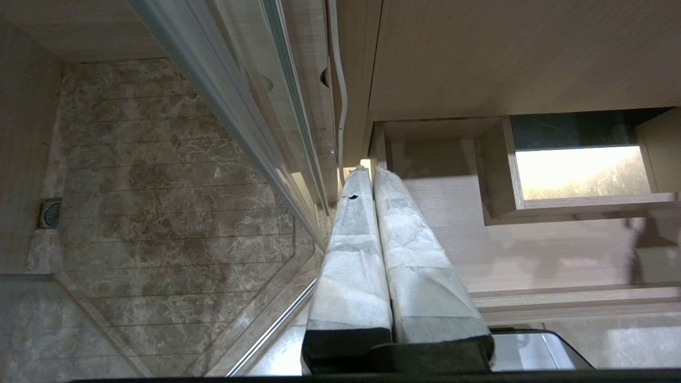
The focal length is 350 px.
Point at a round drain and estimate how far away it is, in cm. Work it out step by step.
Pixel: (51, 213)
Edges: (46, 228), (51, 198)
Size in pixels = sqrt((51 - 46)^2 + (228 - 198)^2) = 30 px
Actual size: about 8.9 cm
Distance = focal length * actual size / size in pixels = 350 * 8.9 / 30 = 103.8 cm
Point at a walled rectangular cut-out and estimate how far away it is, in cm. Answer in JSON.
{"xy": [579, 175], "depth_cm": 81.1}
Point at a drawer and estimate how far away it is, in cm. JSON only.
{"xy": [451, 234], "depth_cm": 76.2}
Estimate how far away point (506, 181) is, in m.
0.675
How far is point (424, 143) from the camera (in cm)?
79.6
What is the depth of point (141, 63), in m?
1.102
